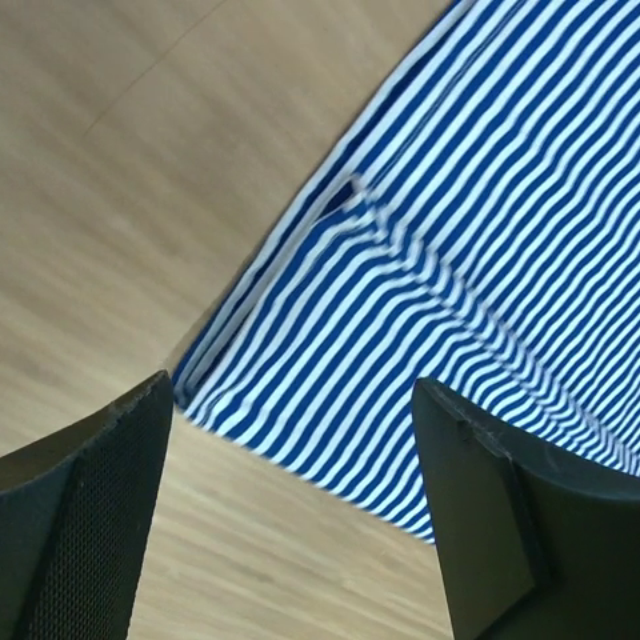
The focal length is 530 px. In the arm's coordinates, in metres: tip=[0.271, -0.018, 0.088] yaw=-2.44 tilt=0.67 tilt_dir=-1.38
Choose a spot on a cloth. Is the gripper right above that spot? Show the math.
Cloth: at (512, 234)
Going straight down, the gripper lands at: (232, 315)
Error right in the image ≈ 0.139 m
Error up in the image ≈ 0.027 m
Image right, in the arm's axes = (cos(yaw), sin(yaw)) = (cos(-2.44), sin(-2.44)) = (-0.764, -0.645)
Image up, in the arm's axes = (-sin(yaw), cos(yaw)) = (0.645, -0.764)
Move = error right * image right + error up * image up = 0.139 * (-0.764, -0.645) + 0.027 * (0.645, -0.764) = (-0.089, -0.110) m
New position = tip + move = (0.271, -0.018) + (-0.089, -0.110) = (0.182, -0.128) m
Length of the move = sqrt((-0.089)^2 + (-0.110)^2) = 0.141 m
Lined up (within 0.02 m)? 0.141 >= 0.02, so no
